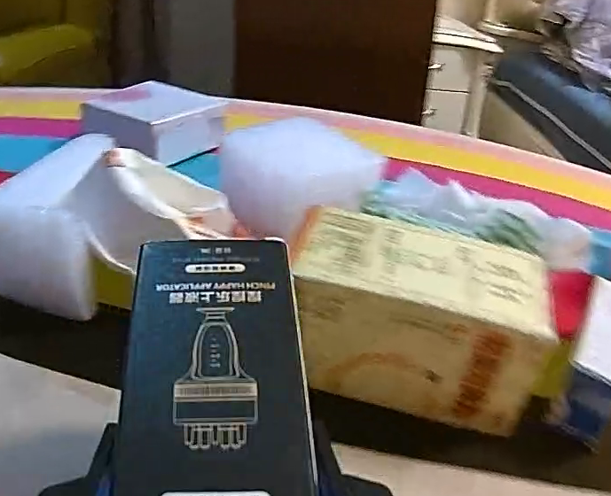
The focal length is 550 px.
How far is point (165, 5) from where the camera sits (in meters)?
1.51

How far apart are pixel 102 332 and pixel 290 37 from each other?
580 mm

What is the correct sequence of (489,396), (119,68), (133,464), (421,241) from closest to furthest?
(133,464), (489,396), (421,241), (119,68)

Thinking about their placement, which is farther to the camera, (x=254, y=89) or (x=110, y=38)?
(x=110, y=38)

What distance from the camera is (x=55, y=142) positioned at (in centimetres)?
39.7

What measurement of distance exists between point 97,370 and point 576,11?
5.479 ft

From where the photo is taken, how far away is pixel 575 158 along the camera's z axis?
1300mm

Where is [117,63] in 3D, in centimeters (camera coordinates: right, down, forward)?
(-59.3, -62.2, 165.5)

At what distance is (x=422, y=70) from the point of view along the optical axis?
72.9 centimetres

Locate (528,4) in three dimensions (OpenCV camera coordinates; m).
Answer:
(0.798, -0.852, 1.669)

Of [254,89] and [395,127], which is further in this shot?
[254,89]

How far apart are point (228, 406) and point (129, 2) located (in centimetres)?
174.3

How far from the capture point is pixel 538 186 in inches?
15.57

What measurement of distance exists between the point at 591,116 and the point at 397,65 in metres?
0.80

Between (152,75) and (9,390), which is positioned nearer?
(9,390)

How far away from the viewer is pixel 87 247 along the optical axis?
0.689 feet

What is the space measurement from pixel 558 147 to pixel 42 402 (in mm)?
1487

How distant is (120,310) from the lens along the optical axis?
237mm

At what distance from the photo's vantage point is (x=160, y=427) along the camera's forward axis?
10.2 centimetres

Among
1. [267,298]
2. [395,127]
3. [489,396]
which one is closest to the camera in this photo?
[267,298]

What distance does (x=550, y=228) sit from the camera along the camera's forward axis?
9.31 inches

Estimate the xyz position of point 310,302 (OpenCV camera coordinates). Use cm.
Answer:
(0.2, 1.9, 18.8)

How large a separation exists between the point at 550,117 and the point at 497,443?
1.46 m
